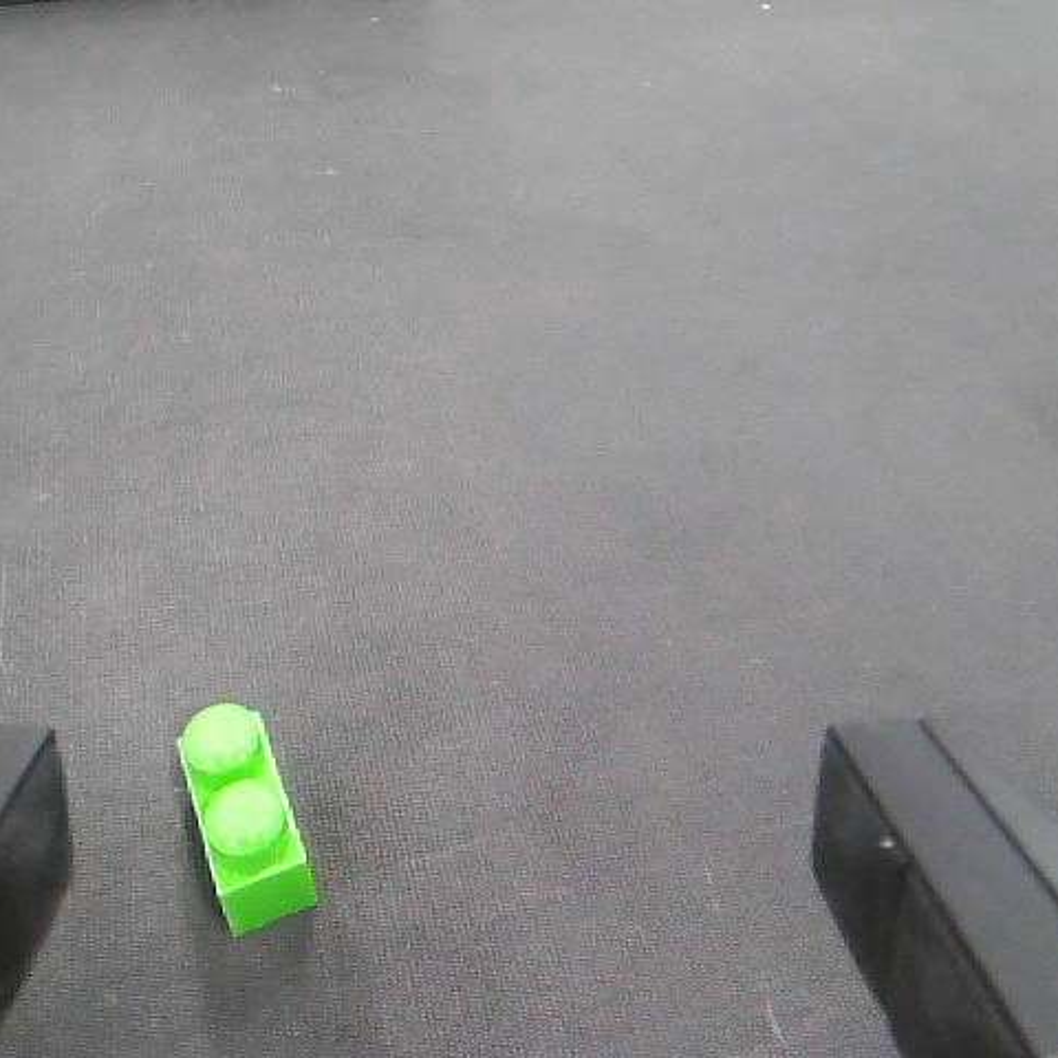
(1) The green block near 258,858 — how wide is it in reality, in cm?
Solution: 3.0 cm.
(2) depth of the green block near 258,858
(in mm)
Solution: 360 mm.
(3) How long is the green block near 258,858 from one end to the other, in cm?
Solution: 7.7 cm.
